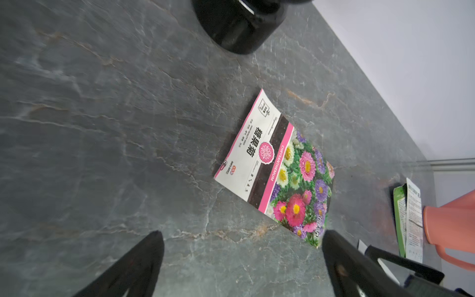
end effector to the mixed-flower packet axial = 10 cm.
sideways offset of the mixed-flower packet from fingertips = 4 cm right.
